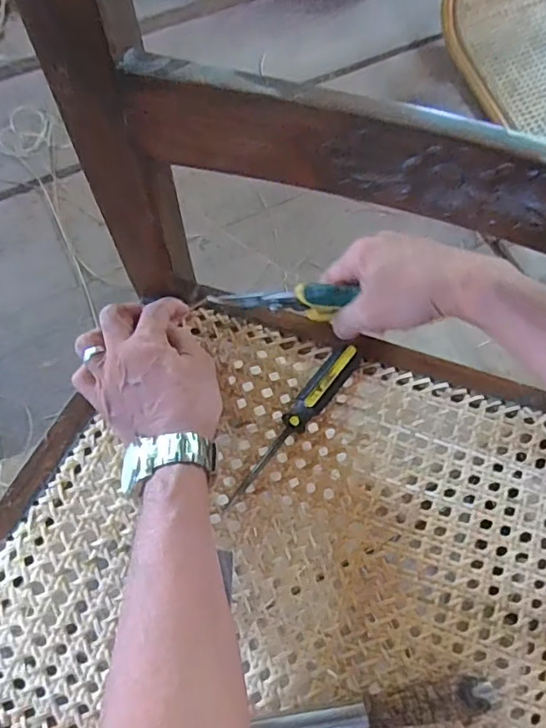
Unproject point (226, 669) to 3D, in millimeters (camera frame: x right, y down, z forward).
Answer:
(-26, 172, 299)

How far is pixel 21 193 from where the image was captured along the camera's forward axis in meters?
1.075

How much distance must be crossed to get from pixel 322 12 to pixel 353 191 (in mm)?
1255

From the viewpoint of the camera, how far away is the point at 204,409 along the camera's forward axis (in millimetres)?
400

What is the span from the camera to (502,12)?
3.862 ft

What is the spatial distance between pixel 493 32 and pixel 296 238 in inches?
25.57

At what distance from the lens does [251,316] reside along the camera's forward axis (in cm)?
48.5

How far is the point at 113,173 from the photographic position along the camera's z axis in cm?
36.3

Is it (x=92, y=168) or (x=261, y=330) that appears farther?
(x=261, y=330)

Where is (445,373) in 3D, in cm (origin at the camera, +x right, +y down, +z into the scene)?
(15.1, 0.9, 46.5)

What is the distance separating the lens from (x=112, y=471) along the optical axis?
16.73 inches

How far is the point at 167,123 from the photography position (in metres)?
0.316

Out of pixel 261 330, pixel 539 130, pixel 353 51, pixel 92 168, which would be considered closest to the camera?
pixel 92 168

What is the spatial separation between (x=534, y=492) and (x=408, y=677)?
0.563 ft

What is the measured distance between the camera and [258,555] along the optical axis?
401 millimetres

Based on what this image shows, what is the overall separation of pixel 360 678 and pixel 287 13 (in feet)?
4.791

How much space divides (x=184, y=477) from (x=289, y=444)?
0.107m

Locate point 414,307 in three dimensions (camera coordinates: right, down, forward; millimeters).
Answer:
(102, -40, 382)

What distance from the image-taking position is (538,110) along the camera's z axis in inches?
43.80

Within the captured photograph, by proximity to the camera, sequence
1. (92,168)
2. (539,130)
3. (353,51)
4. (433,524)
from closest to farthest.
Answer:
(92,168) < (433,524) < (539,130) < (353,51)

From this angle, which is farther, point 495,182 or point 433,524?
point 433,524

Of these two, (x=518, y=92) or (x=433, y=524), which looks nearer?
(x=433, y=524)

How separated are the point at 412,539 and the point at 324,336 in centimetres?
18.4
